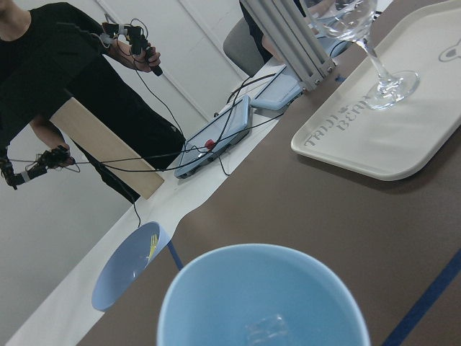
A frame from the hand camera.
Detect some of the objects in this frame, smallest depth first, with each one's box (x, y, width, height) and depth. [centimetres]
beige plastic tray: [291, 0, 170, 180], 36.8 cm
clear wine glass: [301, 0, 118, 110], 37.1 cm
light blue cup: [91, 221, 91, 90], 74.4 cm
red object: [205, 139, 10, 12], 96.3 cm
wooden board: [50, 98, 114, 101], 102.7 cm
gray chair: [223, 18, 41, 58], 154.4 cm

